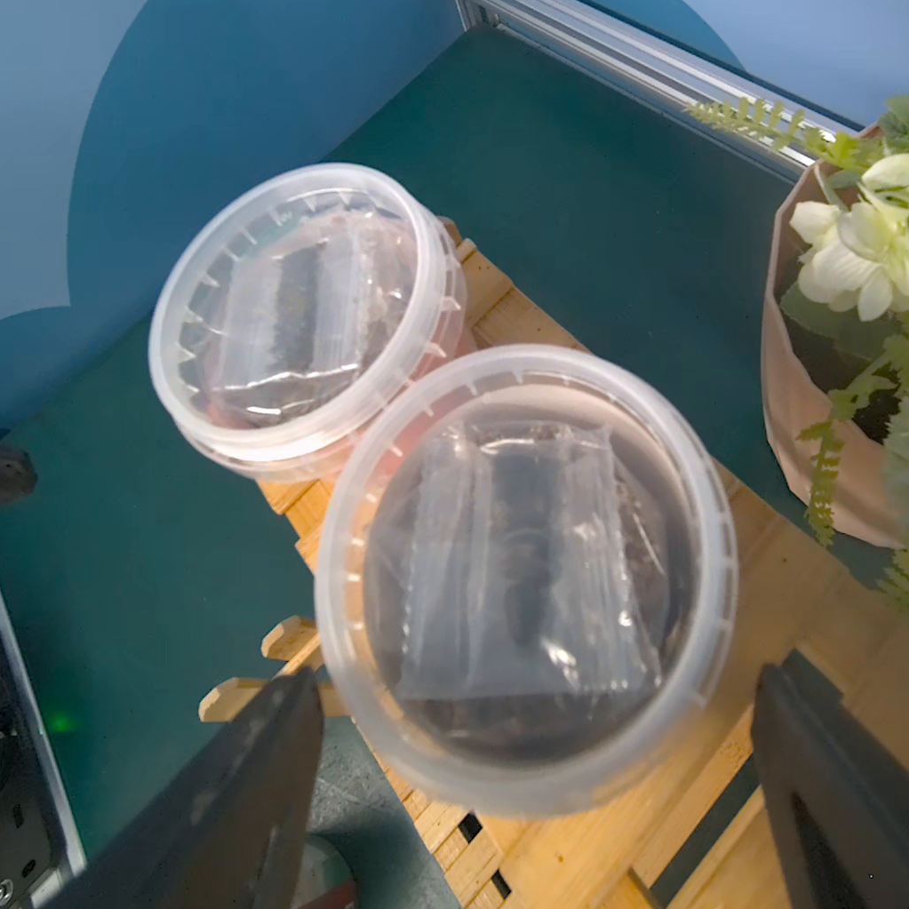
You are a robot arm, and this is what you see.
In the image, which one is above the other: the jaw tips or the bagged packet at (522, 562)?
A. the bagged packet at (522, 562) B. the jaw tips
A. the bagged packet at (522, 562)
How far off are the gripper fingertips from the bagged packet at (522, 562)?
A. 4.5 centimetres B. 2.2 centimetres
B. 2.2 centimetres
